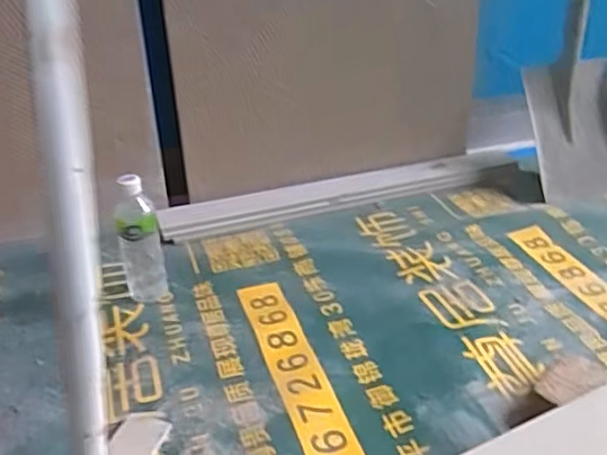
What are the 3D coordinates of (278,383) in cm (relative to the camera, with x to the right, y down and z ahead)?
(-3.2, 20.1, 83.8)

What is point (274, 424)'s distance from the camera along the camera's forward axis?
2.569ft

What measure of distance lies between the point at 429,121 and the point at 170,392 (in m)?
0.853

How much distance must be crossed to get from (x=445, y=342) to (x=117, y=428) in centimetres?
44.4

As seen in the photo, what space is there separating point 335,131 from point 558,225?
1.684 ft

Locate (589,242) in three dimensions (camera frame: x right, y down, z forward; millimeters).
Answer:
(498, 26, 1122)

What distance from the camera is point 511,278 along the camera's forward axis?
1.030 meters

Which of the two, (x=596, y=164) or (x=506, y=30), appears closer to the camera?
(x=596, y=164)

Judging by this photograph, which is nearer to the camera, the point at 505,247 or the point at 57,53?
the point at 57,53

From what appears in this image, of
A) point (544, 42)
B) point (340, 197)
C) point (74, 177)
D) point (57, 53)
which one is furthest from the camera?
point (544, 42)

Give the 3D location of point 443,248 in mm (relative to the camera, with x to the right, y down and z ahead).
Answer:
(239, 36, 1109)

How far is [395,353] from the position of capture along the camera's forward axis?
0.889 metres

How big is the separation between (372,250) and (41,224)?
576 mm

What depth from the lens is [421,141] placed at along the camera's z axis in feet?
4.709

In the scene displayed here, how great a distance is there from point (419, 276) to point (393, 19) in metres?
0.525

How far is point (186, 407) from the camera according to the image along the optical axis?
2.678 feet

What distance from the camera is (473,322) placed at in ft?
3.066

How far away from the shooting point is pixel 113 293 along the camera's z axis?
3.368ft

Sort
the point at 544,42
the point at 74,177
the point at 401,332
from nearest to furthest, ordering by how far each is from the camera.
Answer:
the point at 74,177 < the point at 401,332 < the point at 544,42

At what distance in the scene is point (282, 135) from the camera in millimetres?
1410

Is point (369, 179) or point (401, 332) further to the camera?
point (369, 179)

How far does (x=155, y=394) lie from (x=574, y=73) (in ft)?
3.297

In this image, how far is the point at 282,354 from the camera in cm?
89.4
